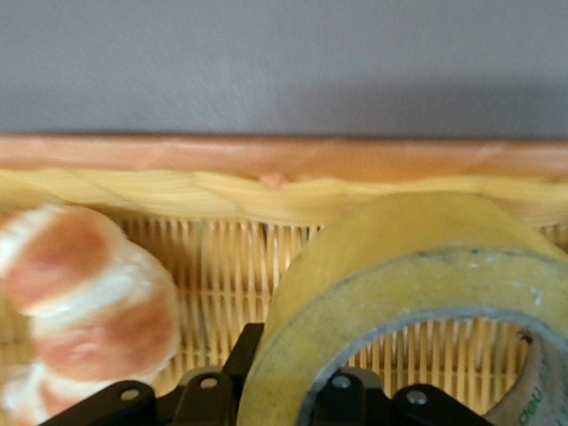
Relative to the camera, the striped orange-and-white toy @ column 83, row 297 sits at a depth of 0.166 meters.
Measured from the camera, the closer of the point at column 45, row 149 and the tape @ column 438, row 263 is the tape @ column 438, row 263.
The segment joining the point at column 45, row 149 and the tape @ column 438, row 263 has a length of 0.131 meters.
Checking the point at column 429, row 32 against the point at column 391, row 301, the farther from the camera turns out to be the point at column 429, row 32.
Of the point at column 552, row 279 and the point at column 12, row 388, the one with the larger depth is the point at column 12, row 388.
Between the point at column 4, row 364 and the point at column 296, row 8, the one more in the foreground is the point at column 296, row 8.
